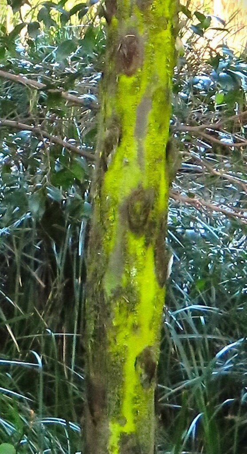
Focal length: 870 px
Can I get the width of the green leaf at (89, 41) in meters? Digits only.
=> 0.04
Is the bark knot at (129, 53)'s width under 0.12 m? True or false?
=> true
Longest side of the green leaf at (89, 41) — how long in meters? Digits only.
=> 0.07
